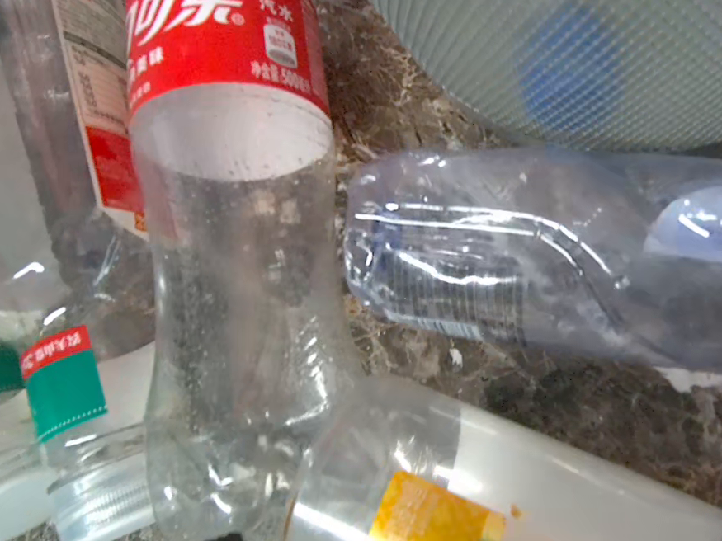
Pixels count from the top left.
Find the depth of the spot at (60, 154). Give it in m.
0.207 metres
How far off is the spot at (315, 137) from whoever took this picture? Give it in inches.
7.5 inches
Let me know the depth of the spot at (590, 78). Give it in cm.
13.3 centimetres
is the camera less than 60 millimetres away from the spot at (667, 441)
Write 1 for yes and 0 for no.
0
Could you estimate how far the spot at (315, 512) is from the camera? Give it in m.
0.146 metres
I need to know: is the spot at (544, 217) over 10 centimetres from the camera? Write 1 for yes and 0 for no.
1
